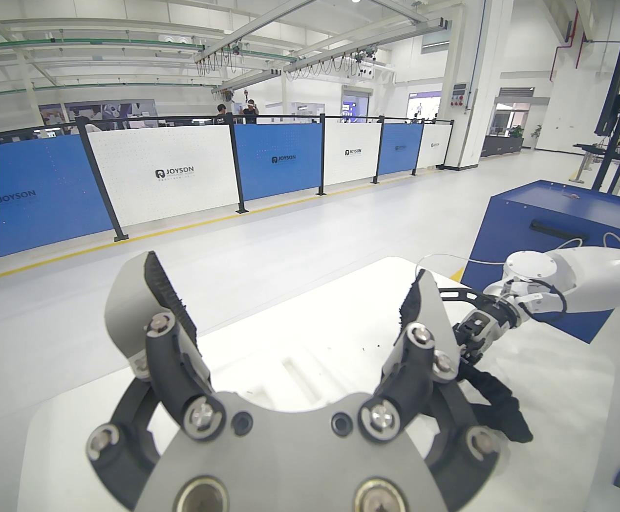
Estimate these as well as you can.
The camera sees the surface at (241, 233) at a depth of 2488 mm.
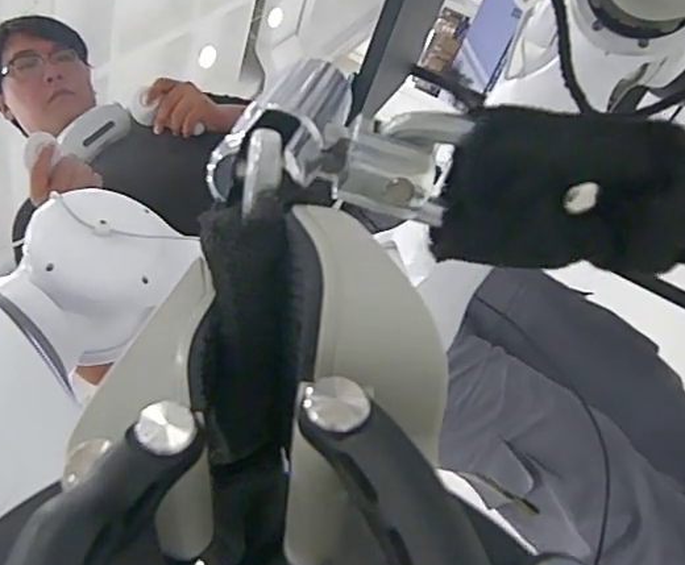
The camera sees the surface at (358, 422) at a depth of 84 mm.
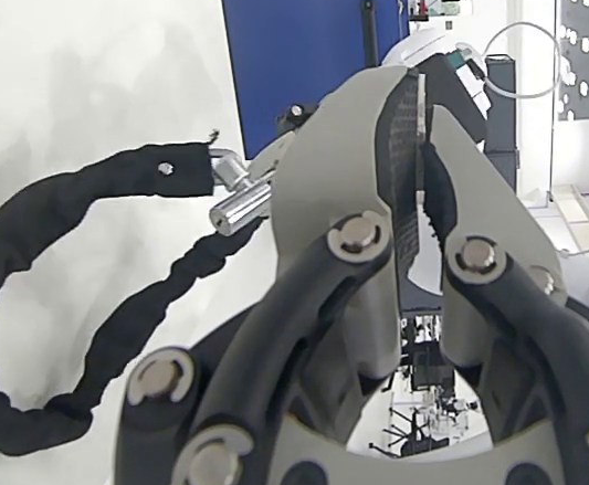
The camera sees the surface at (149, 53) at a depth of 494 mm.
